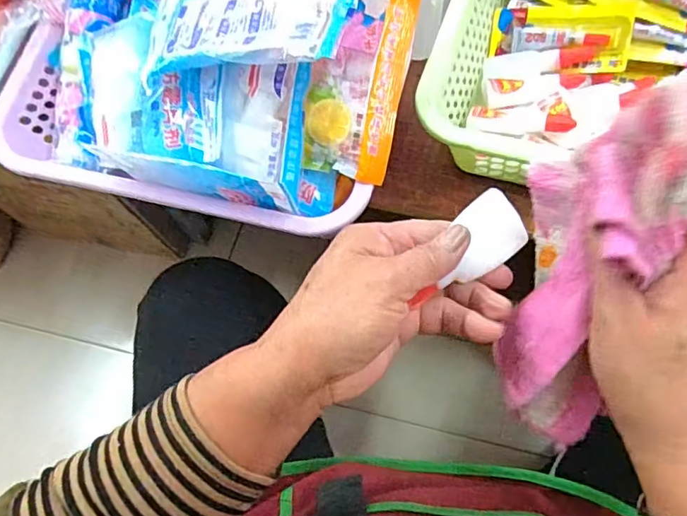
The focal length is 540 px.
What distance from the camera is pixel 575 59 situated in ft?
1.599

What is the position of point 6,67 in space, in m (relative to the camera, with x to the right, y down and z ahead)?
(-0.270, -0.150, 0.489)

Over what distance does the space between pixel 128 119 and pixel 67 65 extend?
93 millimetres

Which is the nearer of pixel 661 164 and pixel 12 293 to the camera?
pixel 661 164

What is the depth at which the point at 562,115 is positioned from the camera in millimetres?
450

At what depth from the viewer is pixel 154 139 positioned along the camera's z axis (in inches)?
16.87

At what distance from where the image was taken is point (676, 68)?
48.0 centimetres

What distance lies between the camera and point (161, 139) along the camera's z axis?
16.78 inches

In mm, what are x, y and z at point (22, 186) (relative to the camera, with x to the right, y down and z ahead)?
(-486, -103, 900)

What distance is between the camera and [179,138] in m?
0.420

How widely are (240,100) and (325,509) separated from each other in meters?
0.285

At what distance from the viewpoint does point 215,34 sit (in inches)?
15.13

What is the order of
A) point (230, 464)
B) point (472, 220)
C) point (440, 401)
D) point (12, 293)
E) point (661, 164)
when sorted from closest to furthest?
point (661, 164) < point (230, 464) < point (472, 220) < point (440, 401) < point (12, 293)

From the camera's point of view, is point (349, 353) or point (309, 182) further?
point (309, 182)

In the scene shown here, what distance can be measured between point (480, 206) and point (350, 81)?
0.156m

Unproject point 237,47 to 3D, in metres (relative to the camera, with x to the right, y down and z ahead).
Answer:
(-0.066, -0.133, 0.375)

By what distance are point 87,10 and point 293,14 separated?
218 millimetres

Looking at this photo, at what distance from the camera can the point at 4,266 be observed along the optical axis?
1063mm

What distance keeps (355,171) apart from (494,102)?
0.152m

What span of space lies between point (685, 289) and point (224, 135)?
31.2 centimetres

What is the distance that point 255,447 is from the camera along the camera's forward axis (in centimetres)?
26.7

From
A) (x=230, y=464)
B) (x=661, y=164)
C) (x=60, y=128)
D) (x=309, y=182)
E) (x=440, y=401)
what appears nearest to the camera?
(x=661, y=164)

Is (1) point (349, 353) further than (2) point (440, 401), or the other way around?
(2) point (440, 401)
